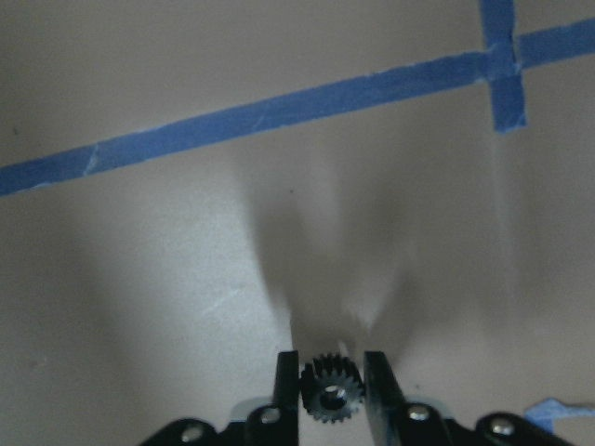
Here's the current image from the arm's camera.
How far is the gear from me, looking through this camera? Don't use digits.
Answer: Fourteen centimetres
